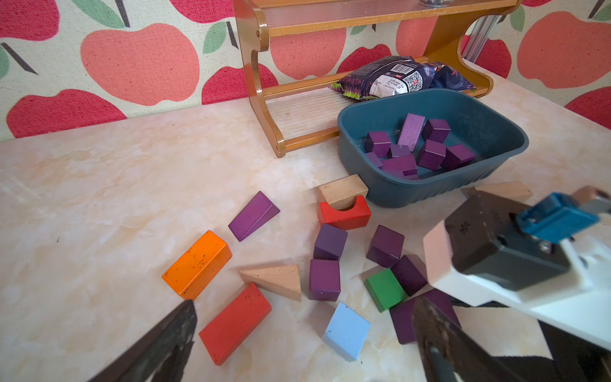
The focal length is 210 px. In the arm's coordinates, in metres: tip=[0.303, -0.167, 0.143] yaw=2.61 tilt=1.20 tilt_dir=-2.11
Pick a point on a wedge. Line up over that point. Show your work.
Wedge: pixel (252, 215)
Where the gripper would land: (299, 350)
Gap right in the picture: about -0.058 m
Gap up in the picture: about 0.126 m
Picture right, in the arm's axes = (cos(yaw), sin(yaw)) = (cos(2.61), sin(2.61)) = (-0.862, 0.507)
Picture up, in the arm's axes = (-sin(yaw), cos(yaw)) = (-0.507, -0.862)
Move = gap right * picture right + gap up * picture up = -0.058 * (-0.862, 0.507) + 0.126 * (-0.507, -0.862) = (-0.014, -0.138) m
Target = tip + move = (0.303, -0.167) + (-0.014, -0.138) = (0.289, -0.305) m
Length of the move = sqrt((-0.014)^2 + (-0.138)^2) = 0.139 m
Lined up before moving (within 0.02 m)? 0.139 >= 0.02, so no
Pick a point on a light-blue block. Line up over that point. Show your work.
Light-blue block: pixel (346, 331)
Where the gripper would land: (299, 350)
Gap right in the picture: about 0.039 m
Gap up in the picture: about 0.009 m
Picture right, in the arm's axes = (cos(yaw), sin(yaw)) = (cos(2.61), sin(2.61)) = (-0.862, 0.507)
Picture up, in the arm's axes = (-sin(yaw), cos(yaw)) = (-0.507, -0.862)
Move = gap right * picture right + gap up * picture up = 0.039 * (-0.862, 0.507) + 0.009 * (-0.507, -0.862) = (-0.038, 0.012) m
Target = tip + move = (0.303, -0.167) + (-0.038, 0.012) = (0.265, -0.155) m
Length of the move = sqrt((-0.038)^2 + 0.012^2) = 0.040 m
Lined up before moving (within 0.02 m)? 0.040 >= 0.02, so no
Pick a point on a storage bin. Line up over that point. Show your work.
Storage bin: pixel (516, 133)
Where the gripper would land: (299, 350)
Gap right in the picture: about 0.301 m
Gap up in the picture: about 0.224 m
Picture right, in the arm's axes = (cos(yaw), sin(yaw)) = (cos(2.61), sin(2.61)) = (-0.862, 0.507)
Picture up, in the arm's axes = (-sin(yaw), cos(yaw)) = (-0.507, -0.862)
Move = gap right * picture right + gap up * picture up = 0.301 * (-0.862, 0.507) + 0.224 * (-0.507, -0.862) = (-0.373, -0.040) m
Target = tip + move = (0.303, -0.167) + (-0.373, -0.040) = (-0.070, -0.207) m
Length of the move = sqrt((-0.373)^2 + (-0.040)^2) = 0.375 m
Lined up before moving (within 0.02 m)? 0.375 >= 0.02, so no
